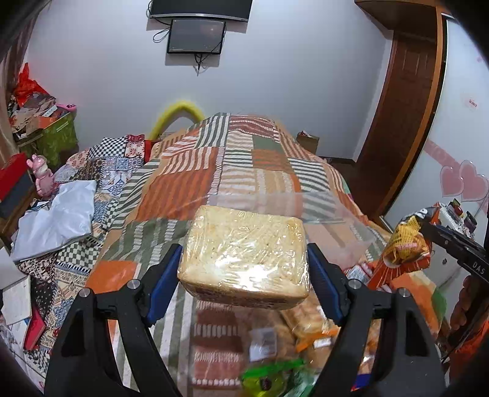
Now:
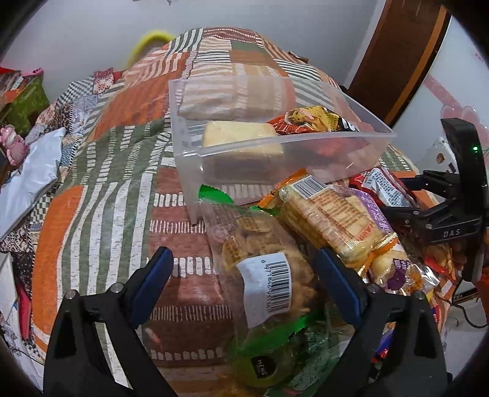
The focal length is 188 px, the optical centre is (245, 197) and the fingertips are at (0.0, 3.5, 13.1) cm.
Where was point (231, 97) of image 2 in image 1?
[253, 208]
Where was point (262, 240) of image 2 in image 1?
[265, 320]
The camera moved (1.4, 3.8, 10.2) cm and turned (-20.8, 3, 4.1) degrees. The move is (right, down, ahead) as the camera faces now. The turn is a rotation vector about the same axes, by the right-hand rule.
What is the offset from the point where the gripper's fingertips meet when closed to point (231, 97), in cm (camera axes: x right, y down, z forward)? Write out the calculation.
In image 1: (253, 208)
Lens distortion: too large to triangulate
Depth by eye ≈ 25.6 cm
Right of the camera ≈ -2.1 cm
Down from the camera ≈ -15.1 cm
Offset = (right, down, depth) − fingertips = (-2.1, -15.1, 25.6) − (0.0, 3.5, 13.1) = (-2.1, -18.6, 12.5) cm
Would closing now pinch that exact spot? no
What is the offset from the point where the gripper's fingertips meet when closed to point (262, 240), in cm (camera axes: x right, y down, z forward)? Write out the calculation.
In image 1: (265, 320)
Lens distortion: too large to triangulate
Depth by eye ≈ 11.4 cm
Right of the camera = (x − centre x) × depth / focal length = (262 − 245) × 11.4 / 188 = 1.0 cm
Down from the camera = (y − centre y) × depth / focal length = (240 − 197) × 11.4 / 188 = 2.6 cm
Offset = (right, down, depth) − fingertips = (1.0, 2.6, 11.4) − (0.0, 3.5, 13.1) = (1.0, -0.9, -1.7) cm
Would closing now pinch that exact spot? maybe
